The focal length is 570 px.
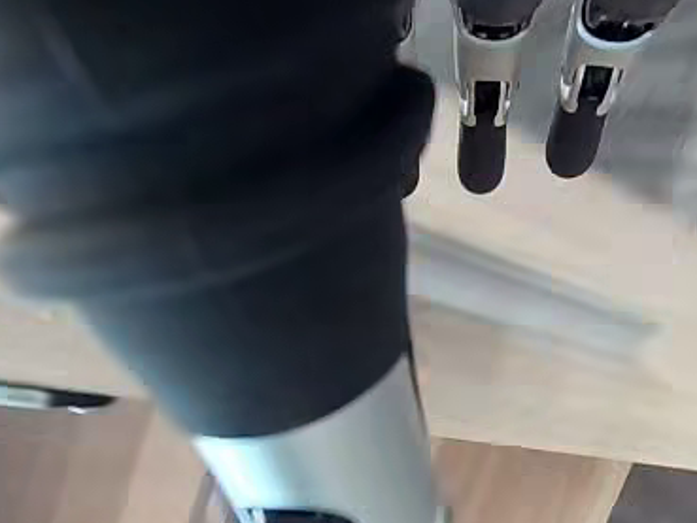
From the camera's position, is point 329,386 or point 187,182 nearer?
point 187,182

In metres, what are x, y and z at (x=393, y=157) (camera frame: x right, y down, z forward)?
(0.005, -0.012, 0.069)

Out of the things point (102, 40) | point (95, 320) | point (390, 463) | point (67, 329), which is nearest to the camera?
point (102, 40)

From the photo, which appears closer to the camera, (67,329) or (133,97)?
(133,97)

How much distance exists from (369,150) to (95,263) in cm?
3.4

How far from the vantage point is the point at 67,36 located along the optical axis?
5.3cm

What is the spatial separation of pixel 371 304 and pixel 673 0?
0.077 meters

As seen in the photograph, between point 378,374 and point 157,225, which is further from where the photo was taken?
point 378,374

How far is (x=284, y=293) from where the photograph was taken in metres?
0.072

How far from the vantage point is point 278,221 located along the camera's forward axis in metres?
0.065

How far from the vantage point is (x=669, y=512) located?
68.2cm

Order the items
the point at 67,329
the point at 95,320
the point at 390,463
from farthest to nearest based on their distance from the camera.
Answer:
the point at 67,329
the point at 390,463
the point at 95,320

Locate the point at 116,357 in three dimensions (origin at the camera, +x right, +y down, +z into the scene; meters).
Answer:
(-0.032, 0.014, 0.084)

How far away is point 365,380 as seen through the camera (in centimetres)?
8.5

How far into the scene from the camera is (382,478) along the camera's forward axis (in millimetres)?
98

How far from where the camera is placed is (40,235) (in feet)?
0.227

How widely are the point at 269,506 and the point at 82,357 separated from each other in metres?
0.067

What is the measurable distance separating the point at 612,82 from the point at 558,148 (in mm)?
24

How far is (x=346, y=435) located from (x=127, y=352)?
0.111ft

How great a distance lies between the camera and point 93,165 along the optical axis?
6.2cm

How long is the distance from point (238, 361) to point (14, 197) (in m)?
0.031

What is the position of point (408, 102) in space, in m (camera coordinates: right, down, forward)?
(0.007, -0.019, 0.069)

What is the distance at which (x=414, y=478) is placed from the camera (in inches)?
4.17
